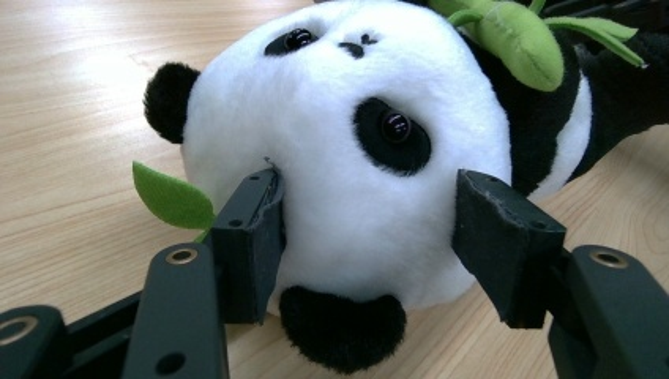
Question: Which is nearer to the camera, would you say: point (193, 19) or point (24, 195)?
[A] point (193, 19)
[B] point (24, 195)
Answer: [B] point (24, 195)

Question: Which is nearer to the camera, would you say: point (169, 231) or point (26, 93)?
[A] point (169, 231)
[B] point (26, 93)
Answer: [A] point (169, 231)

Question: Which is nearer to the camera, would you say: point (374, 95) or point (622, 327)?
[A] point (622, 327)
[B] point (374, 95)
Answer: [A] point (622, 327)

Question: Tell me the distance between point (193, 19) and point (26, 93).
[A] 0.020 m
[B] 0.039 m
[C] 0.151 m
[D] 0.076 m
Answer: [C] 0.151 m

